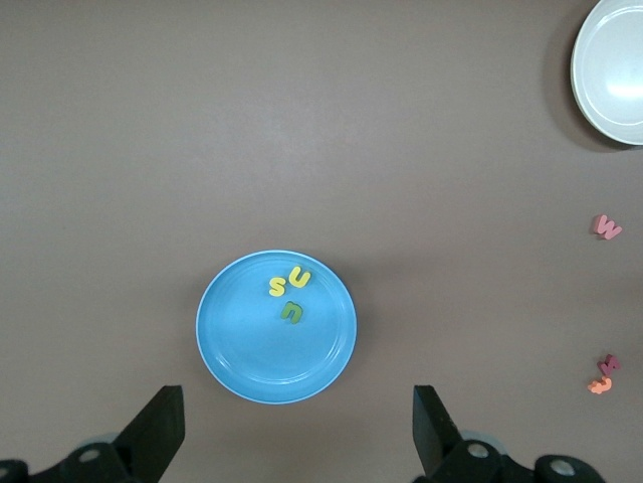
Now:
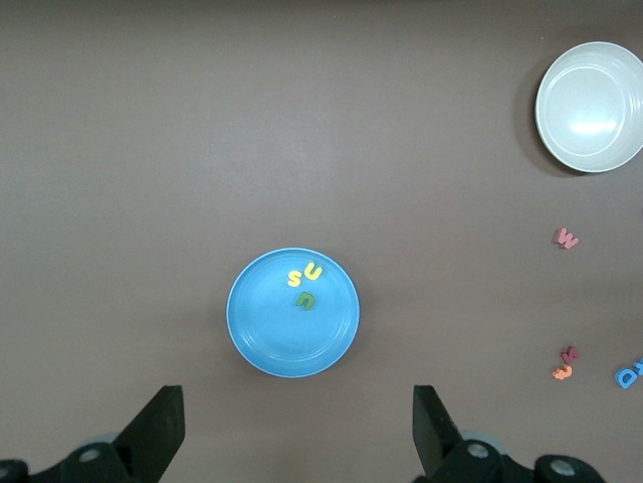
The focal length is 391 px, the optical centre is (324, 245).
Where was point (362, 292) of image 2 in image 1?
[359, 299]
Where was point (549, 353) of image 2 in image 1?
[583, 363]
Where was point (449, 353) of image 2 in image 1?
[465, 367]
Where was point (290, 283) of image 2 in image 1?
[272, 292]
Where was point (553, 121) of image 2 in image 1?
[592, 82]
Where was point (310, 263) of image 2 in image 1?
[296, 267]
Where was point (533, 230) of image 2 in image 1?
[566, 219]
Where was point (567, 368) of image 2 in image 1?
[605, 381]
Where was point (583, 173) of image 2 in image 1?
[628, 146]
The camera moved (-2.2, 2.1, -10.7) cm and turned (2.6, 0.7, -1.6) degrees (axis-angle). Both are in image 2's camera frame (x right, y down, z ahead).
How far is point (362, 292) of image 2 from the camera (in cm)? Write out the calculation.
In image 1: (359, 299)
Lens distortion: small
Without the rotation = (359, 299) rotated by (-2.6, -0.7, 1.6) degrees = (353, 318)
Disparity in y = 318 - 292 = 26 px
Pixels from centre = 318 - 245 = 73 px
Depth = (focal length * move down - pixels from centre * move ahead) / disparity = (391 * 2.1 - 73 * (-10.7)) / 26 = (821.1 - (-781.1)) / 26 = 1602.2 / 26 = 61.6 cm
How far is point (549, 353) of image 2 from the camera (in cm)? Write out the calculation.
In image 1: (583, 363)
Lens distortion: small
Without the rotation = (583, 363) rotated by (-2.6, -0.7, 1.6) degrees = (576, 389)
Disparity in y = 389 - 353 = 36 px
Pixels from centre = 389 - 245 = 144 px
Depth = (focal length * move down - pixels from centre * move ahead) / disparity = (391 * 2.1 - 144 * (-10.7)) / 36 = (821.1 - (-1540.8)) / 36 = 2361.9 / 36 = 65.6 cm
